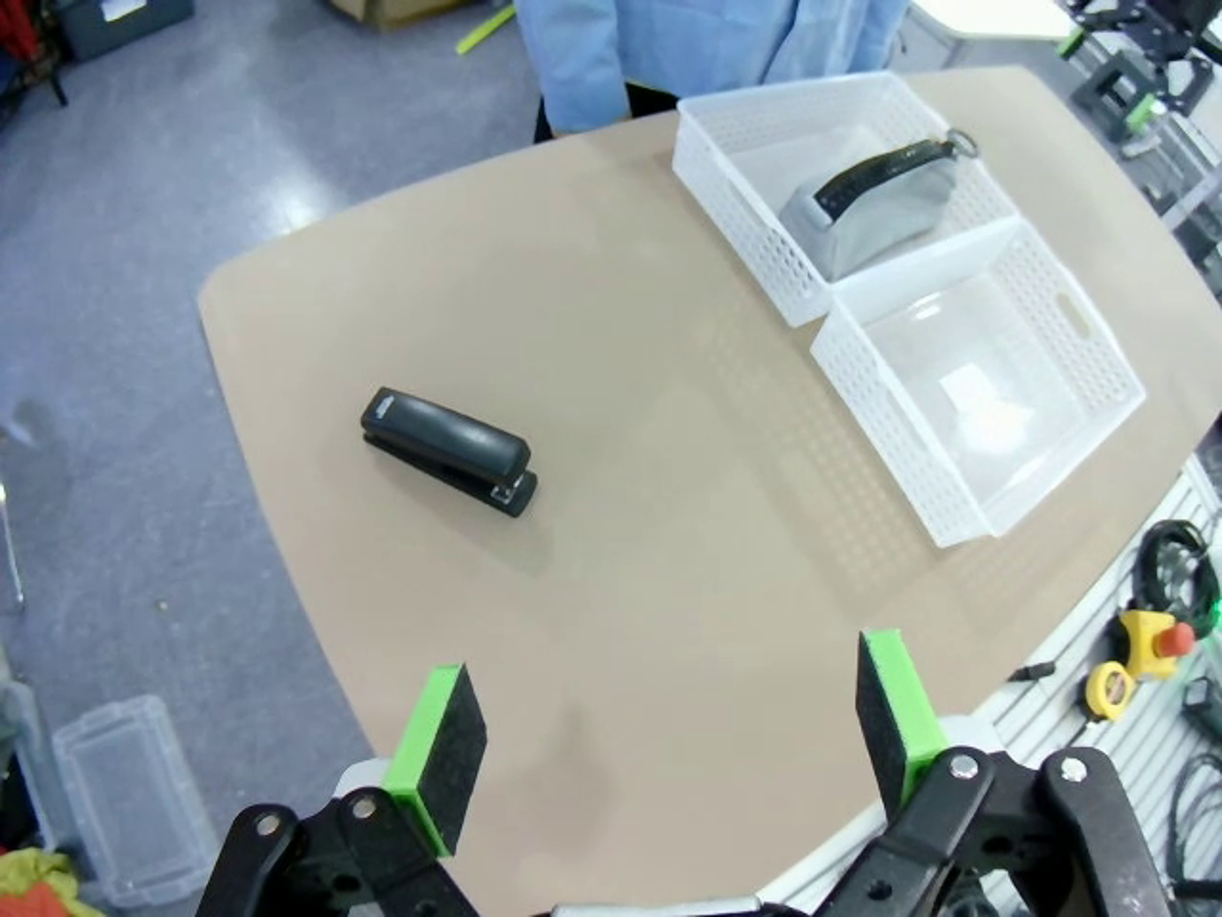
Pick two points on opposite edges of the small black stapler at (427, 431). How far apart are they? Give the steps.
Actual size ≈ 12.3 cm
Edges: (368, 401), (535, 487)
Size in the image = √((535 - 368)² + (487 - 401)²) = 188 px
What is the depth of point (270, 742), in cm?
116.6
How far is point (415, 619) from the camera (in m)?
0.42
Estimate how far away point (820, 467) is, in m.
0.51
